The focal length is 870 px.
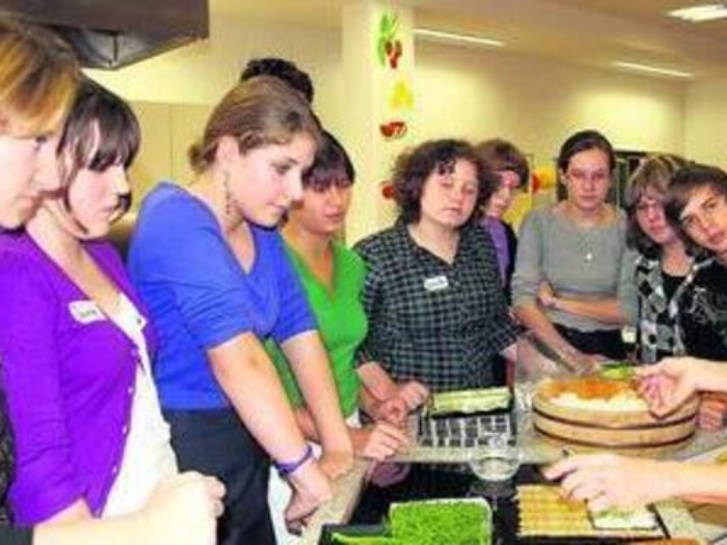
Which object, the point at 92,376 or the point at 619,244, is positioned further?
the point at 619,244

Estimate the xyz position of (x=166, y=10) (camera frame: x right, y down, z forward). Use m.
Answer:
(-0.47, -0.62, 2.11)

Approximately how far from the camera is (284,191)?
4.86 feet

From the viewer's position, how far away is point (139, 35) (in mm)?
2165

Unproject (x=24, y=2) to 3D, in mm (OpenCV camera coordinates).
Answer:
(-715, -570, 1878)

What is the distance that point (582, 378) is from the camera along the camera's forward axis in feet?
6.31

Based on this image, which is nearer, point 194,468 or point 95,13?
point 194,468

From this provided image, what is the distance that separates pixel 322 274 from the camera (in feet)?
6.47

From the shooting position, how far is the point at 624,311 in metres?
2.67

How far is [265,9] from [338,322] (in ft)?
12.1

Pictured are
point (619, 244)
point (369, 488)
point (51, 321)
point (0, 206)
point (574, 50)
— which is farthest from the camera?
point (574, 50)

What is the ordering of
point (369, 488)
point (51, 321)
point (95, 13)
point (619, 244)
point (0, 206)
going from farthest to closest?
point (619, 244) → point (95, 13) → point (369, 488) → point (51, 321) → point (0, 206)

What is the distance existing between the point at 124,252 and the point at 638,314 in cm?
140

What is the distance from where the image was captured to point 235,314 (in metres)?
1.38

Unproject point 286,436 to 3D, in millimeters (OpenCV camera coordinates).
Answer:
(-122, 260, 1394)

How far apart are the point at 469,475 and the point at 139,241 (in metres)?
0.66

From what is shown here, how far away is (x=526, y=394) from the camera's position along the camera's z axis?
74.6 inches

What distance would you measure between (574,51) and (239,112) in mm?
5897

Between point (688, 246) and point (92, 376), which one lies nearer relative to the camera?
point (92, 376)

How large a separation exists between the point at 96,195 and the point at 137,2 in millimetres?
987

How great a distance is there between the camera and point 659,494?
3.65ft

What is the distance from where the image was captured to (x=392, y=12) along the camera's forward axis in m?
4.82
